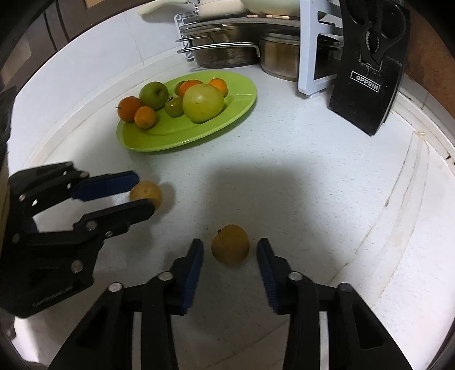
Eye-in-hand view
The real-world width of the yellow fruit at (x=231, y=243) is close to 0.024 meters.
Between the yellow fruit at (x=231, y=243) and the green plate, the one that lies farther from the camera is the green plate.
Weighing the large pale green fruit at (x=202, y=100) against the green apple at (x=153, y=95) for camera distance, the nearer is the large pale green fruit.
